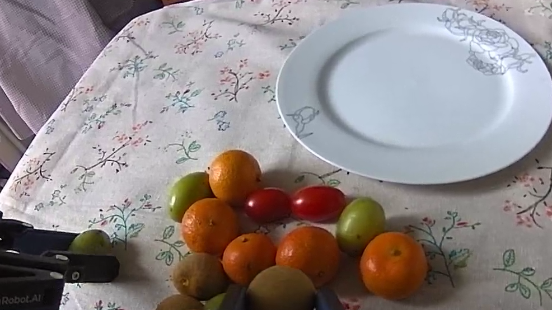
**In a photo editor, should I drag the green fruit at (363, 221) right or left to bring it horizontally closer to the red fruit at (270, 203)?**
left

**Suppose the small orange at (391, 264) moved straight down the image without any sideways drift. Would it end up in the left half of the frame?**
no

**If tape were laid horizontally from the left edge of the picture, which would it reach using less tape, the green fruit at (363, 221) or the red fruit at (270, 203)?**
the red fruit

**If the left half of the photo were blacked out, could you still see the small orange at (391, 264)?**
yes

